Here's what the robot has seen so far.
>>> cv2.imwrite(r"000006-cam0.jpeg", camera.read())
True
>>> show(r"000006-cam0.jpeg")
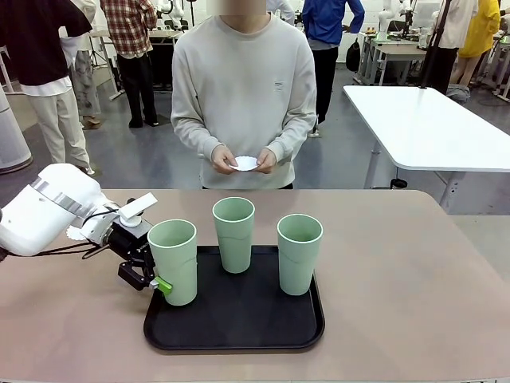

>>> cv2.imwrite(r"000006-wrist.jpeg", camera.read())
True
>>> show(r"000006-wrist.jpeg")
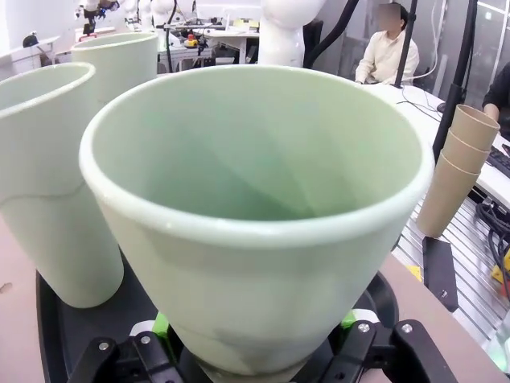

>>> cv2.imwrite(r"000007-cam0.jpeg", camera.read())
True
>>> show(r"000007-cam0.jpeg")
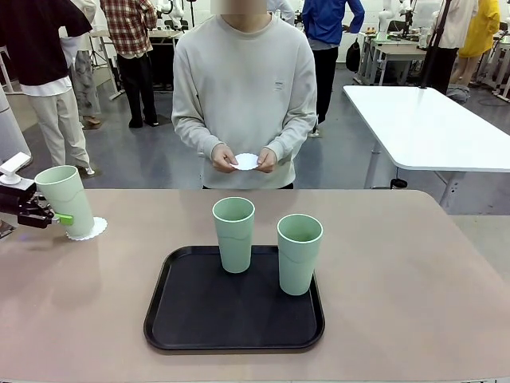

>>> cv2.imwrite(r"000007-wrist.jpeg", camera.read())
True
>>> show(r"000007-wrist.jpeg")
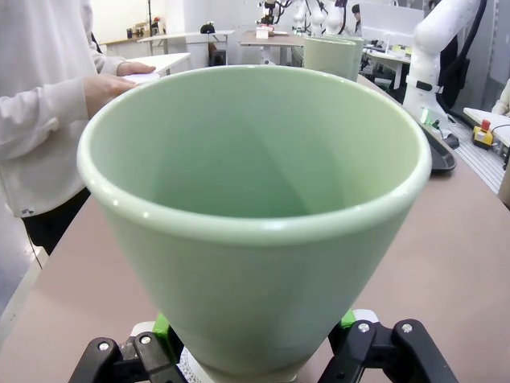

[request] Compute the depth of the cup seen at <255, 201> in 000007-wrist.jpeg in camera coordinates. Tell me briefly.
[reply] 126 mm or so.
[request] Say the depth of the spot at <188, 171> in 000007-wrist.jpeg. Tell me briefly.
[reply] Estimated at 110 mm.
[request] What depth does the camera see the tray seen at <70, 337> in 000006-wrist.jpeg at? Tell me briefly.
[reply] The tray seen at <70, 337> in 000006-wrist.jpeg sits about 162 mm away.
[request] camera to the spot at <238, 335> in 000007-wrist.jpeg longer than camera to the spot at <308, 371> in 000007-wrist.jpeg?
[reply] No
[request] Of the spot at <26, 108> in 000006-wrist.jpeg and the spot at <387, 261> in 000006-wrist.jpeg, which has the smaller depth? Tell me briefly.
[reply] Should be the spot at <26, 108> in 000006-wrist.jpeg.
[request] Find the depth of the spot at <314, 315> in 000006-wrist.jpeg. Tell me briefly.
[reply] Roughly 67 mm from the viewpoint.
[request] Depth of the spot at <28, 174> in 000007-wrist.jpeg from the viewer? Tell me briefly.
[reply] Roughly 411 mm from the viewpoint.
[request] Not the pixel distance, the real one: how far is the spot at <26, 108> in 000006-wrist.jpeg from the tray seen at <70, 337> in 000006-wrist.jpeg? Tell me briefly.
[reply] Estimated: 161 mm.
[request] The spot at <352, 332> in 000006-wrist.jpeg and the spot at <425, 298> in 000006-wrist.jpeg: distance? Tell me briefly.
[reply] The distance is about 176 mm.
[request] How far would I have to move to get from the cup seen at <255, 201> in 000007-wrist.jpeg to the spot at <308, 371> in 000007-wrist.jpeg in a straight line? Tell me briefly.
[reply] That's roughly 134 mm.
